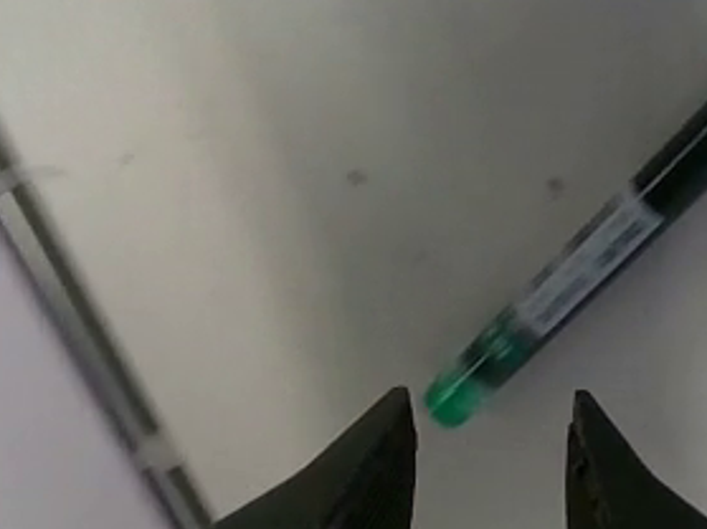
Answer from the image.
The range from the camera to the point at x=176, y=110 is 18.4 centimeters.
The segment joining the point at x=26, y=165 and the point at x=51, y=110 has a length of 1.5 centimeters.
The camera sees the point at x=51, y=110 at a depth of 19.5 centimeters.
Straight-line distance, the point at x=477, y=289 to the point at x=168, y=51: 6.7 centimeters.
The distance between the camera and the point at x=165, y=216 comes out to 19.5 centimeters.
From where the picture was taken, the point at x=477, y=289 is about 17.4 centimeters away.
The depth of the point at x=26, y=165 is 20.4 centimeters.
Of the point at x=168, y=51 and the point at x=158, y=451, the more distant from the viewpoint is the point at x=158, y=451.
